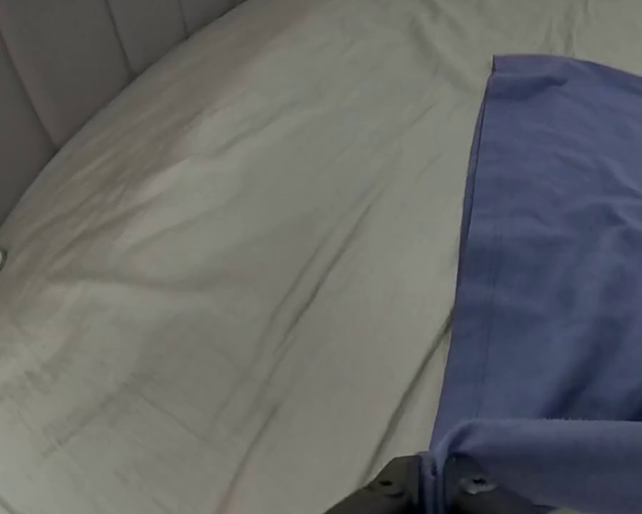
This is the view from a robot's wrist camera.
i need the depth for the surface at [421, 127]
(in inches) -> 12.1 in
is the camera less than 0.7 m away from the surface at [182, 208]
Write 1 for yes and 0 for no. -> 1
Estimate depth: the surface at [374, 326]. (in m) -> 0.204 m
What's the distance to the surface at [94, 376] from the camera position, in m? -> 0.222 m
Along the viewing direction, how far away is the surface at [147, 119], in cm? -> 42.3 cm
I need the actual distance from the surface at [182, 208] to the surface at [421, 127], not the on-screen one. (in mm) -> 193 mm
